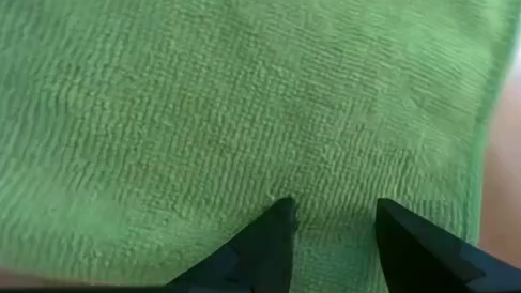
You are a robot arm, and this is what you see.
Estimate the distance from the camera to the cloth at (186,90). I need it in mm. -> Depth: 99 millimetres.
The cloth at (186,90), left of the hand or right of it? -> Left, as far as I can tell.
